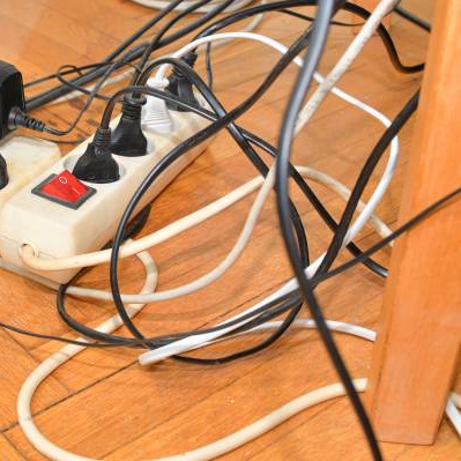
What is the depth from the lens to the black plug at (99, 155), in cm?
119.8
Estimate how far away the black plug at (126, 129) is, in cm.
122.6
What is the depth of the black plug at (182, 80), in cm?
127.3
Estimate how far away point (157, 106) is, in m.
1.261
